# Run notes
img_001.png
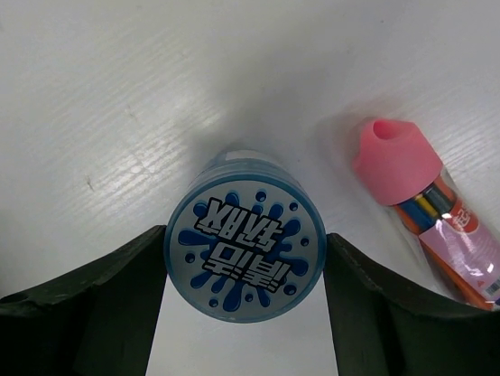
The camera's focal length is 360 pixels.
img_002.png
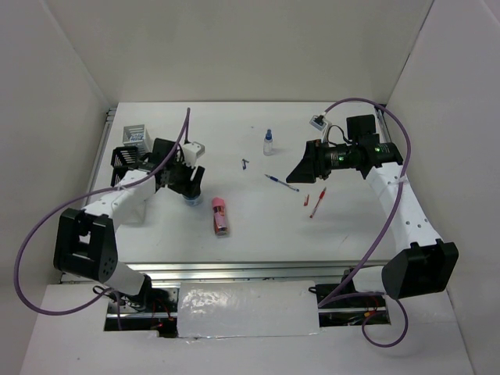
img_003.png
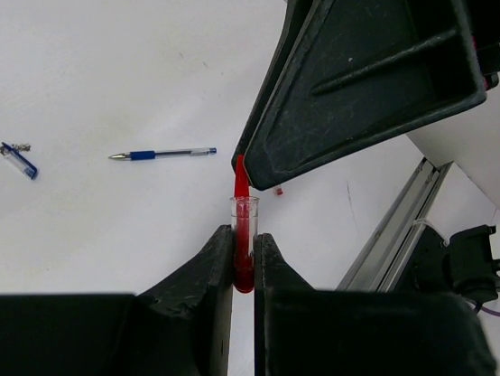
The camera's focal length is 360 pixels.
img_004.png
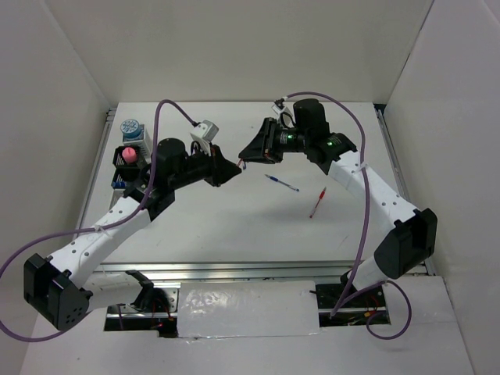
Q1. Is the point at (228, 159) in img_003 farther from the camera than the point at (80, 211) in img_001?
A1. yep

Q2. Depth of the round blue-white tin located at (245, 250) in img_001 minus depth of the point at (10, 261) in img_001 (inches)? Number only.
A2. -3.6

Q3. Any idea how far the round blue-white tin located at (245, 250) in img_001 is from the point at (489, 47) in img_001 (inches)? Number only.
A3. 7.7

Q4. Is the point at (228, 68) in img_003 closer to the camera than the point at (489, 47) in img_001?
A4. nope

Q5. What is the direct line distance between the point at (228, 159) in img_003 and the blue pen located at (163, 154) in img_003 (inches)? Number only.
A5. 3.6

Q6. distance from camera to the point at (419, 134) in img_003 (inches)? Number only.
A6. 28.6

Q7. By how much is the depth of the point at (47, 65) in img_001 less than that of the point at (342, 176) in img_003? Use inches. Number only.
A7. 14.5

